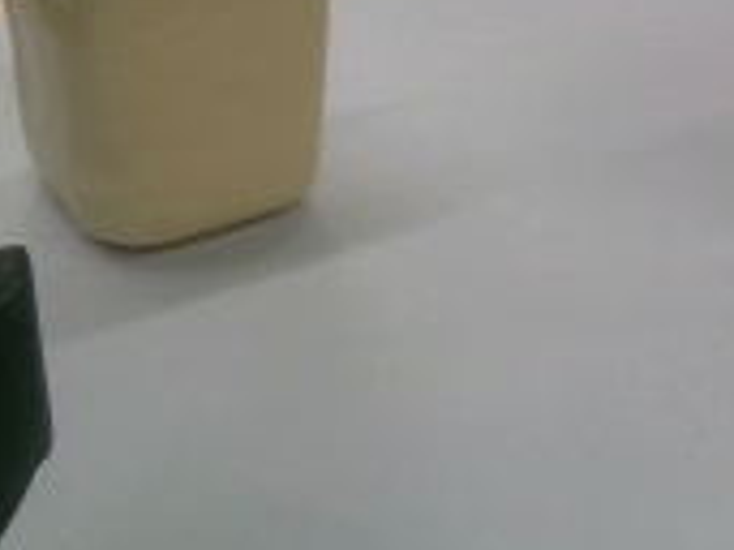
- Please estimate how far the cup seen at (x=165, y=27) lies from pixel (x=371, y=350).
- 105 mm
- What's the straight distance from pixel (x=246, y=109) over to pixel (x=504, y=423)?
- 119 mm
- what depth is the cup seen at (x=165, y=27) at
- 250 mm
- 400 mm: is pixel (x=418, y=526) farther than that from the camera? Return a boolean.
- false
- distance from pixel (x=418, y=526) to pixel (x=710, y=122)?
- 259 mm
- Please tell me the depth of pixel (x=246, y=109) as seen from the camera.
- 280 mm
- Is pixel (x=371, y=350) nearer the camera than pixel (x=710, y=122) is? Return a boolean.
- true
